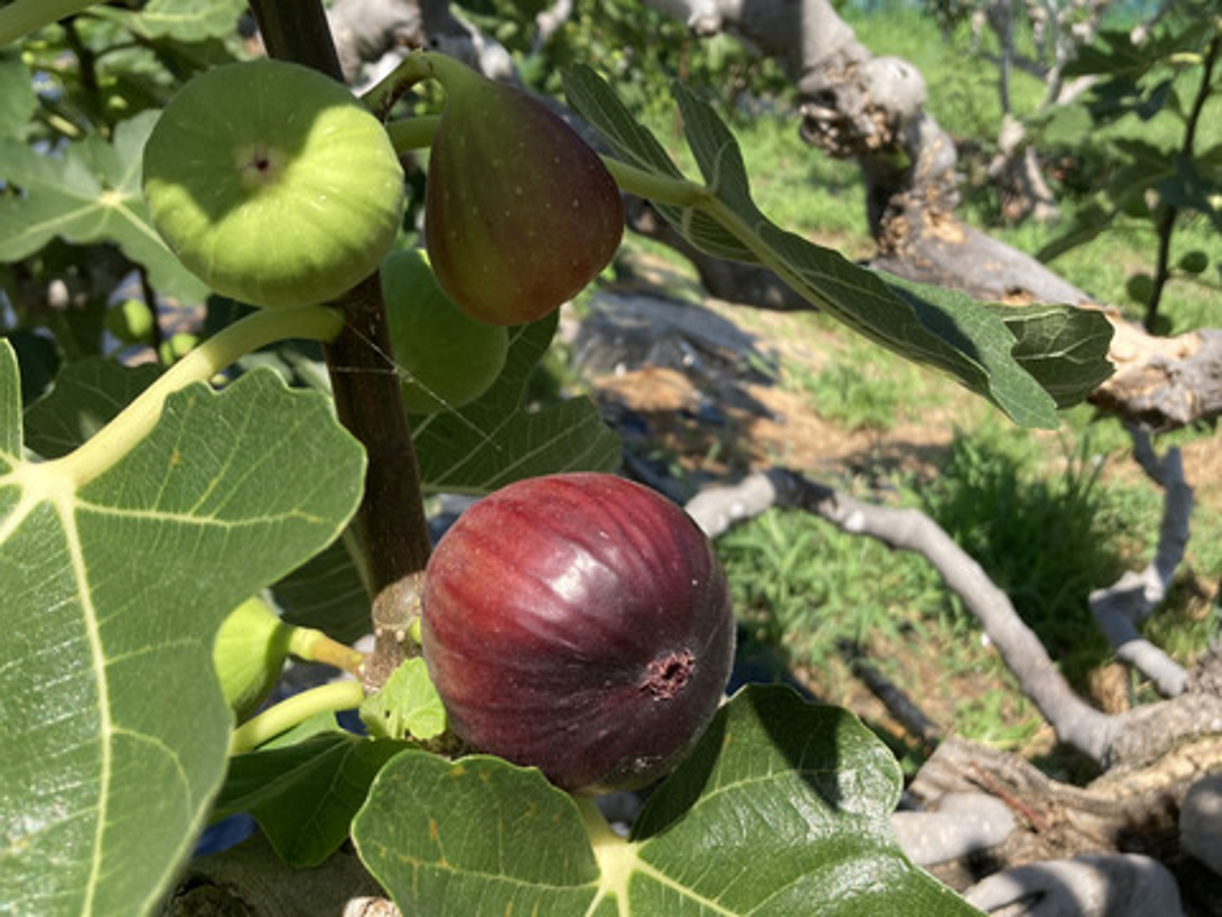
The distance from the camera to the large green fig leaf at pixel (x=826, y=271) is 33.9 centimetres.
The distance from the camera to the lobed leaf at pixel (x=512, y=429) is 43.3 centimetres.
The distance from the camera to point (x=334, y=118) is 29.6 centimetres.
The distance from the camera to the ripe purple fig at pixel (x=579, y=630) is 30.1 centimetres.
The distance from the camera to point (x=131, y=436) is 30.0 centimetres.
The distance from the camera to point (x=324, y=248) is 29.3 centimetres.
